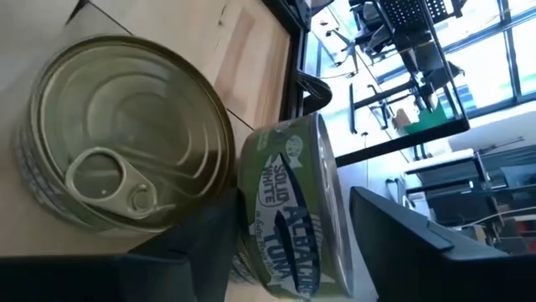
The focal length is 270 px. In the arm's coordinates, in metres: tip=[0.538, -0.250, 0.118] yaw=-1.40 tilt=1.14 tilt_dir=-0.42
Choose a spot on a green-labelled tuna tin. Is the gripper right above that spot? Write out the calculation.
Green-labelled tuna tin: pixel (296, 239)
Where the gripper would land: (300, 198)
Error right in the picture ≈ 0.000 m
Error up in the picture ≈ -0.015 m
Picture right, in the arm's axes = (cos(yaw), sin(yaw)) = (cos(-1.40), sin(-1.40)) = (0.170, -0.985)
Picture up, in the arm's axes = (-sin(yaw), cos(yaw)) = (0.985, 0.170)
Move = error right × picture right + error up × picture up = 0.000 × (0.170, -0.985) + (-0.015) × (0.985, 0.170) = (-0.015, -0.003) m
Goal = tip + move = (0.538, -0.250) + (-0.015, -0.003) = (0.523, -0.253) m
Distance to move = √((-0.015)² + (-0.003)²) = 0.015 m
Lined up (within 0.02 m)? 0.015 < 0.02, so yes
